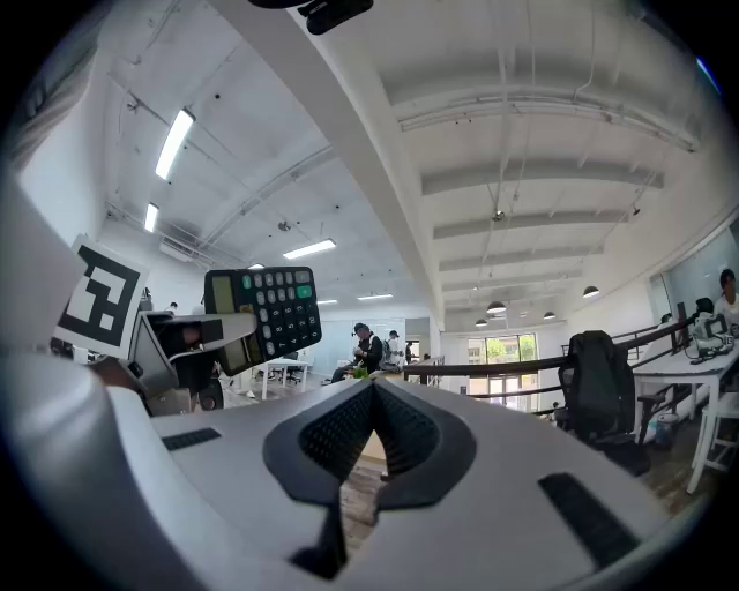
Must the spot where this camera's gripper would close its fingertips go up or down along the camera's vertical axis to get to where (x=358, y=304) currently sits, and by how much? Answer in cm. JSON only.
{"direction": "down", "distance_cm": 39.0}

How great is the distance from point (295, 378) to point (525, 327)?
368.62 inches

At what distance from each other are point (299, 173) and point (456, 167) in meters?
2.478

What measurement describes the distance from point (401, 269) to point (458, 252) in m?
1.942

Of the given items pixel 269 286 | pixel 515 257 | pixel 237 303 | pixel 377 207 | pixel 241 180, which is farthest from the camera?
pixel 515 257

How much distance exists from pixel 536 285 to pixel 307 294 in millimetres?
8783

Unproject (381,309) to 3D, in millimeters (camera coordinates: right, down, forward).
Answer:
(360, 658, 7156)

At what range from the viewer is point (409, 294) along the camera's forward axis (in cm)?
686.6

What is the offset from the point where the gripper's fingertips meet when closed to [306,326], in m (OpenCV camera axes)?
(-0.081, -0.010, 0.117)

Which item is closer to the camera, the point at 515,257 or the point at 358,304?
the point at 515,257

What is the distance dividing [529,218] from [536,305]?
17.450 feet

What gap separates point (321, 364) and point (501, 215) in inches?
315.57

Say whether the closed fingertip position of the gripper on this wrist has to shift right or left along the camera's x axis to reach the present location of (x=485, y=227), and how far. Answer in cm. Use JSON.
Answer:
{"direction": "right", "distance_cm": 258.4}

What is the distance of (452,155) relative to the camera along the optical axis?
6.840ft

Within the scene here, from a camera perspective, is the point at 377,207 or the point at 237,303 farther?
the point at 377,207

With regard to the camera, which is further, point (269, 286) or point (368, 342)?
point (368, 342)

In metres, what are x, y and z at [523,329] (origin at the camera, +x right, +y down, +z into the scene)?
(6.560, 1.552, 6.175)

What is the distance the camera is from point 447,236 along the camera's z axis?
386.0 centimetres

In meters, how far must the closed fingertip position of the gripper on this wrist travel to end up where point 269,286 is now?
0.154

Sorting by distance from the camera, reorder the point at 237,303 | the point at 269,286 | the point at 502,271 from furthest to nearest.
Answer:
1. the point at 502,271
2. the point at 269,286
3. the point at 237,303

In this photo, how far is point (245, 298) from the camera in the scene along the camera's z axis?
0.169m

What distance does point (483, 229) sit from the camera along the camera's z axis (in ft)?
11.485

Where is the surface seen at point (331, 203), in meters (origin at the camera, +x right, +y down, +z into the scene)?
(-0.807, -1.784, 3.193)

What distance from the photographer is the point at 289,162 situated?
2.104 m

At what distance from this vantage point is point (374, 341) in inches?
116.00

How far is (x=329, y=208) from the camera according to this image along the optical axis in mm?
3326

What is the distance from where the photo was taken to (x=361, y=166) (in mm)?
950
